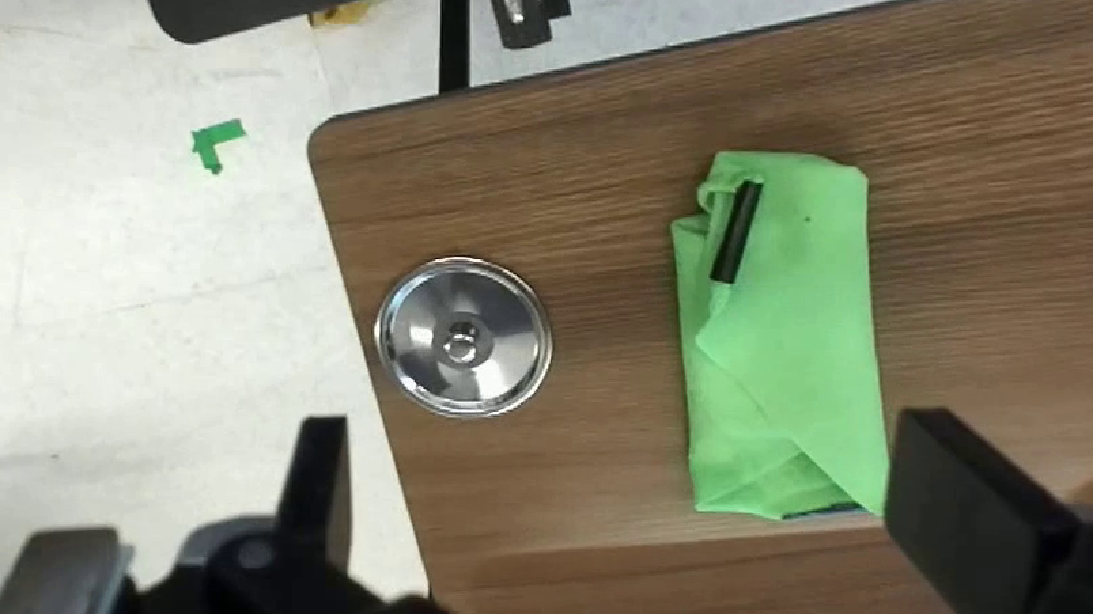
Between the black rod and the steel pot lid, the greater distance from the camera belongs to the steel pot lid.
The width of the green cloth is 3.8 inches.
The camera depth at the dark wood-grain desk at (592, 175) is 20.5 inches.
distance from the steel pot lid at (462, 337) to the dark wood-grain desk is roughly 4.6 inches
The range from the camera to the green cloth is 20.5 inches.
